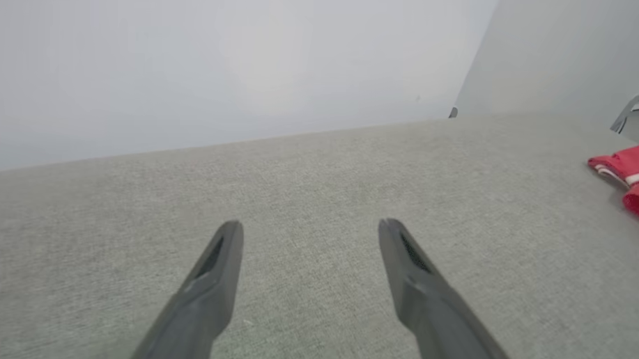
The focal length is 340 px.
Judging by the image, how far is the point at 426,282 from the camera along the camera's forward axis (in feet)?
0.25

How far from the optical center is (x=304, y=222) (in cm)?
23.4

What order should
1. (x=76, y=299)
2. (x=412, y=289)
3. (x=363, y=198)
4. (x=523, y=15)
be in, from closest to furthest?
1. (x=412, y=289)
2. (x=76, y=299)
3. (x=363, y=198)
4. (x=523, y=15)

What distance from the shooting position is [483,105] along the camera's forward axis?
76.6 centimetres

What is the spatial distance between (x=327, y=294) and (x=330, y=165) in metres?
0.14

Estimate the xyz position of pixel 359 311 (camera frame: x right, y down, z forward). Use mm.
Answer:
(21, 71, 184)

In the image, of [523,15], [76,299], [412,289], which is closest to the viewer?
[412,289]

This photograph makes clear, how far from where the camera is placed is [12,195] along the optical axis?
0.23 m

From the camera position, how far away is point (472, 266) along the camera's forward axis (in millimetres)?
220

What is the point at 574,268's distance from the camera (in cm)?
23.3

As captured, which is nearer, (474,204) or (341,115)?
(474,204)

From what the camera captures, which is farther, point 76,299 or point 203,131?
point 203,131

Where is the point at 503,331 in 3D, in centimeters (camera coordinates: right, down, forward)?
(10.0, 8.3, 18.6)

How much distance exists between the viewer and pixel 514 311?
19.7 cm

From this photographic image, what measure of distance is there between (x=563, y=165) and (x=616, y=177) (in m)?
0.05

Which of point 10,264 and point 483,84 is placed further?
point 483,84

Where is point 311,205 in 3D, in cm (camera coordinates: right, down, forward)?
(-0.6, 1.9, 25.0)

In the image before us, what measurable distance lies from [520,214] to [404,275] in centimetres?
24.1

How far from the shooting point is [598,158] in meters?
0.36

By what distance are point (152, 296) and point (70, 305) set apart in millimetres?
40

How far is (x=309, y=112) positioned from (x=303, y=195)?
1.015 feet

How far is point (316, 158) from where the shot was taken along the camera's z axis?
0.31 metres

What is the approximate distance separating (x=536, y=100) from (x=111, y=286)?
3.181 feet
